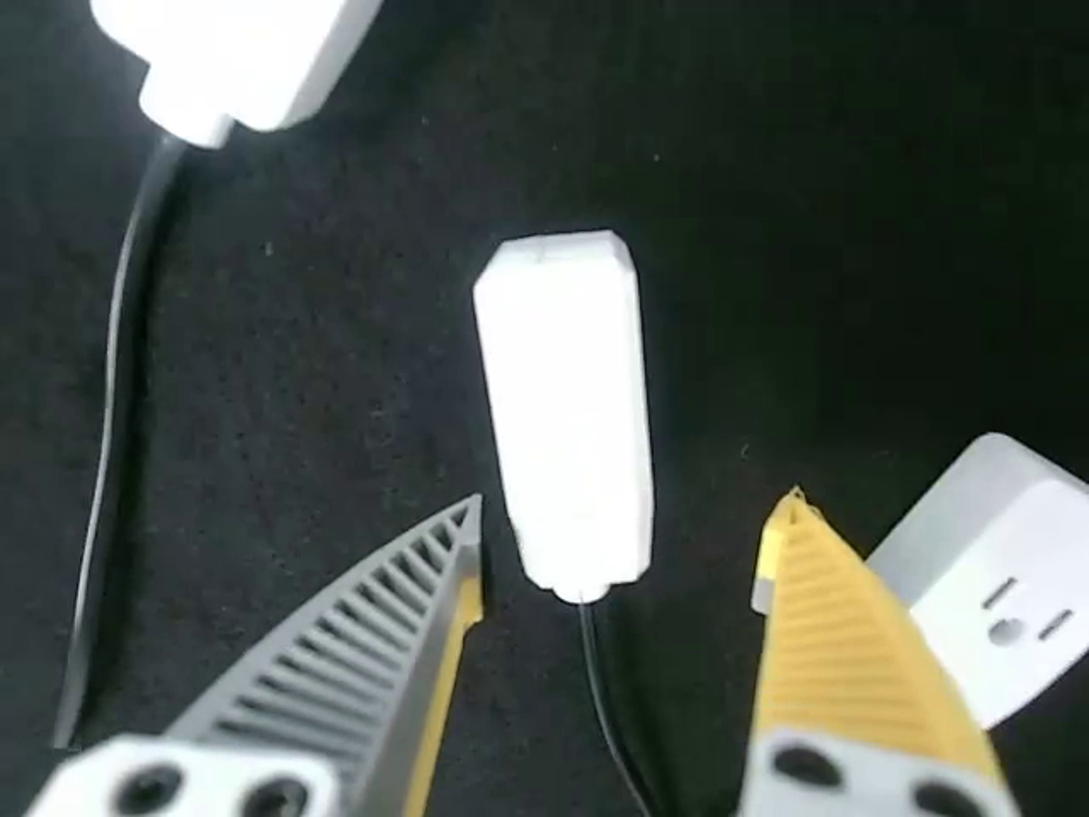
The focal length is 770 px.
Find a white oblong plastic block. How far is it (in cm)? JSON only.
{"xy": [565, 399], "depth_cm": 10.3}
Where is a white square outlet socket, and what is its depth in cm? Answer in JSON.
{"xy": [997, 594], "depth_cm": 12.7}
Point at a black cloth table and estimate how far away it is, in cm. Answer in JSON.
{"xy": [815, 205], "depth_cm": 12.3}
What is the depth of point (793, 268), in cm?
12.7
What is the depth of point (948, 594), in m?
0.128
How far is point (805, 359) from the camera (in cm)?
13.2
